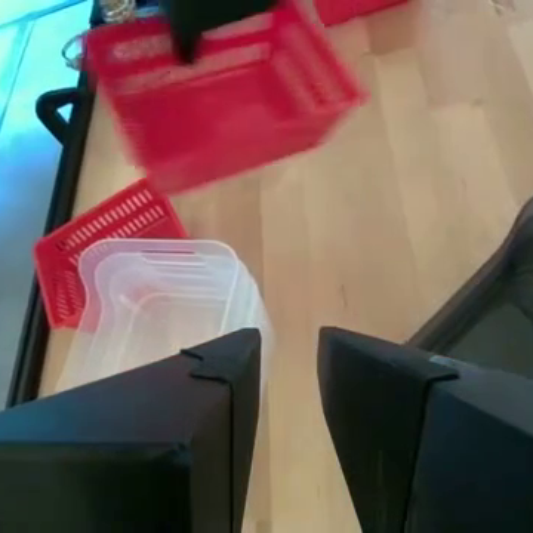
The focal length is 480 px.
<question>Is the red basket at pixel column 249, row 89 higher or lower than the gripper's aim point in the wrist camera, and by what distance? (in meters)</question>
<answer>0.061m up</answer>
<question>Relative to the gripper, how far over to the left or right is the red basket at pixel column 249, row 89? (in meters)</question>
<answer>0.008m to the left</answer>
